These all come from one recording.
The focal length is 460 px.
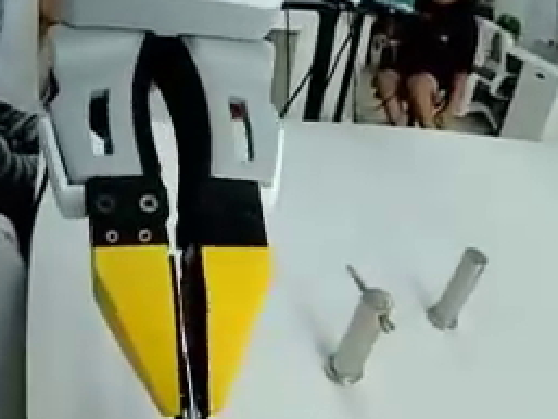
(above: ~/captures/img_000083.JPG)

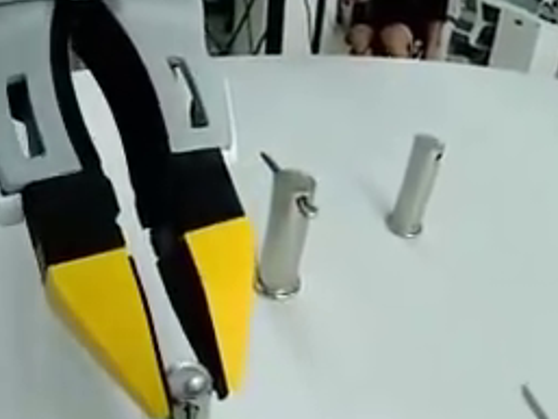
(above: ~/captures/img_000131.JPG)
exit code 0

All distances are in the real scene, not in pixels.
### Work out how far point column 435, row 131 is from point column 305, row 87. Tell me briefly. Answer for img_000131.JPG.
About 5.9 inches, straight-line.

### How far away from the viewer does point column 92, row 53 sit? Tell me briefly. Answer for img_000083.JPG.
Close to 5.4 inches.

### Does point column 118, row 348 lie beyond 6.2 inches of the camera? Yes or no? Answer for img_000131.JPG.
no

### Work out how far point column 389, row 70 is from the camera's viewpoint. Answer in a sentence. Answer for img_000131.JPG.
The depth is 24.7 inches.

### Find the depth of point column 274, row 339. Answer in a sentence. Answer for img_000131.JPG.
It's roughly 8.3 inches from the lens.

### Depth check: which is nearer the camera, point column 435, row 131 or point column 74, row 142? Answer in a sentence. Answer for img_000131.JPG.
I'd say point column 74, row 142.

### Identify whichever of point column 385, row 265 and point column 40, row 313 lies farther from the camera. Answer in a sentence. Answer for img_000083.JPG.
Point column 385, row 265 is further.

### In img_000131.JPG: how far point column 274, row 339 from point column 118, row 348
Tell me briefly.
Estimated: 4.7 inches.

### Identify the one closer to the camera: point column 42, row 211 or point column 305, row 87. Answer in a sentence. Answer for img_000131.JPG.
The nearer one is point column 42, row 211.

